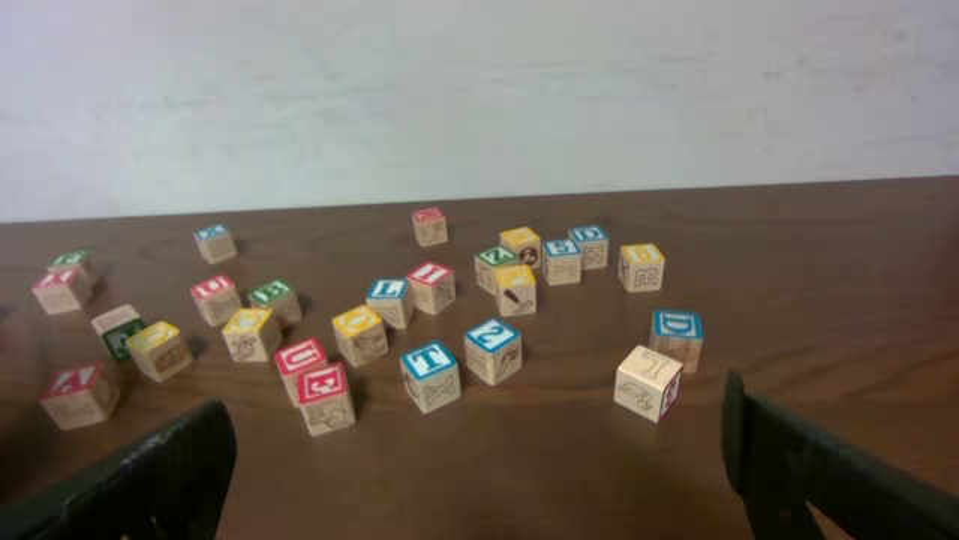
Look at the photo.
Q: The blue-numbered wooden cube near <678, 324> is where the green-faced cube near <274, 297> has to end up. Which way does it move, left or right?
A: Right.
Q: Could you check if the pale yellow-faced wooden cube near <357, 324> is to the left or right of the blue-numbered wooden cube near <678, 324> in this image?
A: Left.
